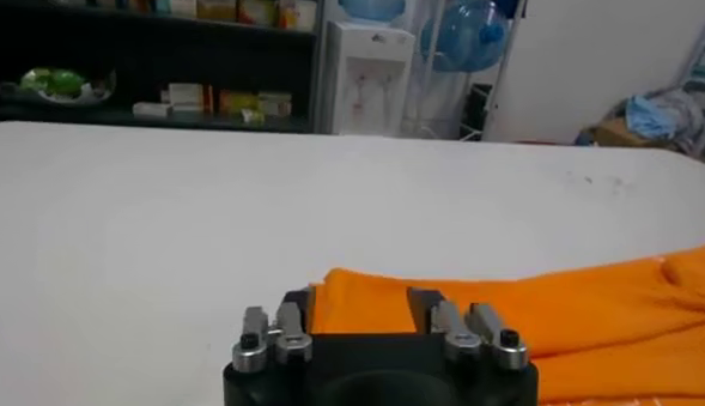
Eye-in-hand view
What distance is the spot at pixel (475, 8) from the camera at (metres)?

Estimated at 1.56 meters.

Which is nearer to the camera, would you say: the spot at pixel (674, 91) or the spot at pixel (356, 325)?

The spot at pixel (356, 325) is nearer.

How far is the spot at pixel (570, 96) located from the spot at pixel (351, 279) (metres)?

Best guess: 2.36 meters.

